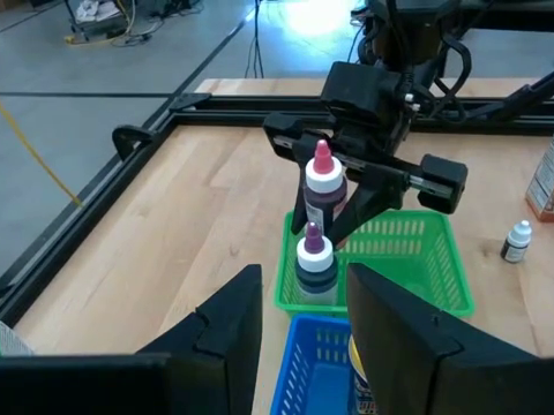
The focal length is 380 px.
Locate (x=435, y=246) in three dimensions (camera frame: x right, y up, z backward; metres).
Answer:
(0.148, -0.036, -0.352)

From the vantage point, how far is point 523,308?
0.33 meters

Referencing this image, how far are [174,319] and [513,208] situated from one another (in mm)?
384

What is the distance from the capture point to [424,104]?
0.30 meters

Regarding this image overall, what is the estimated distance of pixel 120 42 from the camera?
12.298 feet

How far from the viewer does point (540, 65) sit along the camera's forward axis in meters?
2.17

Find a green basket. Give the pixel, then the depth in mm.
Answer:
[438,277], 337 mm

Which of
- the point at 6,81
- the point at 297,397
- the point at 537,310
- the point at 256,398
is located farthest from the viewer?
the point at 6,81

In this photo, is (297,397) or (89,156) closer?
(297,397)

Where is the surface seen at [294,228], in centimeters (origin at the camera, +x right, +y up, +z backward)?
(1.5, -1.8, -31.9)

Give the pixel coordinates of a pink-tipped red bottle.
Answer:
[324,183]

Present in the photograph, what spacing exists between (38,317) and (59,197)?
1.81 m

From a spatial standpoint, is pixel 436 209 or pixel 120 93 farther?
pixel 120 93

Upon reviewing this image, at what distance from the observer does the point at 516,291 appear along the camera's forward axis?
1.132 feet

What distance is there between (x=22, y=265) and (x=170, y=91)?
1630 mm

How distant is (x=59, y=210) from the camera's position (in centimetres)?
185.8

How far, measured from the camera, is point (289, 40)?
3.19 metres

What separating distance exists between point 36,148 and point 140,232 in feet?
7.83

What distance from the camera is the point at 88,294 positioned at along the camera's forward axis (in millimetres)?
398
